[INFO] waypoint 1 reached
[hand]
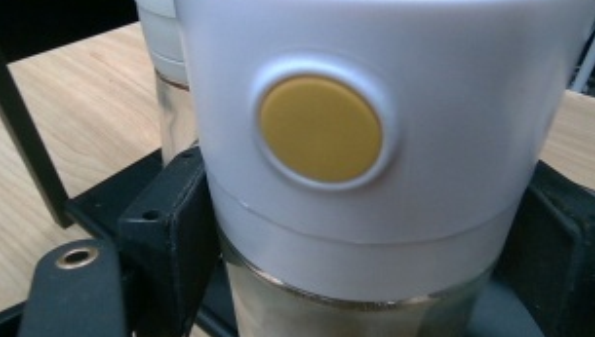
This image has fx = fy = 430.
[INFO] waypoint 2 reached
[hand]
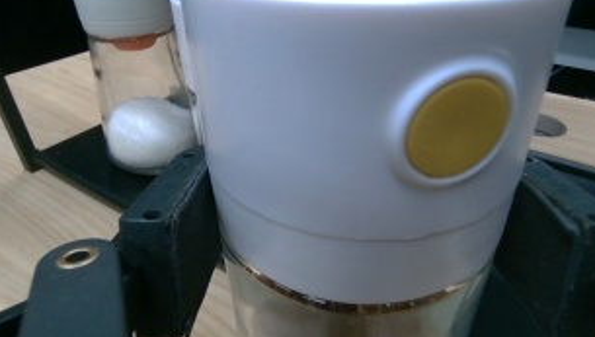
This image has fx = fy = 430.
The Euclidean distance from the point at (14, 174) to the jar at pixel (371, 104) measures 36.2 cm.
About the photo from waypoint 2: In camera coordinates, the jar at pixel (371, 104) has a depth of 4.6 cm.
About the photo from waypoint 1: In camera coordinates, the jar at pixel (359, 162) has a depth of 4.1 cm.
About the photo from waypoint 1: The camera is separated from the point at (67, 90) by 36.8 cm.
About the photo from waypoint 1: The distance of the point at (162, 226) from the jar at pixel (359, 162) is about 3.8 cm.
